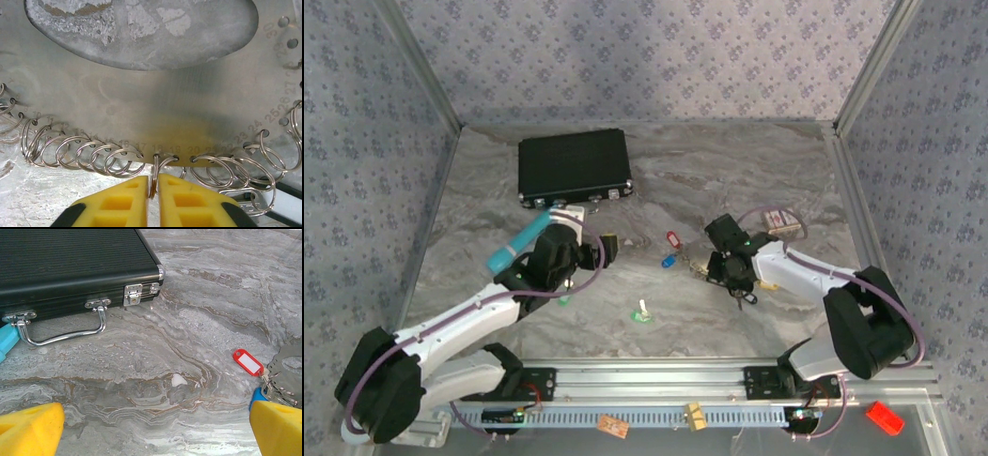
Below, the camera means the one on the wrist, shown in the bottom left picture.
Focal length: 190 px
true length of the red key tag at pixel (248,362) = 2.1 inches
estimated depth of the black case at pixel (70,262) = 9.3 inches
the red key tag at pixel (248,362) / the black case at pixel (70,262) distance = 11.3 inches
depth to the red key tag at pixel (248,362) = 11.0 inches
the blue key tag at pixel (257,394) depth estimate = 10.2 inches
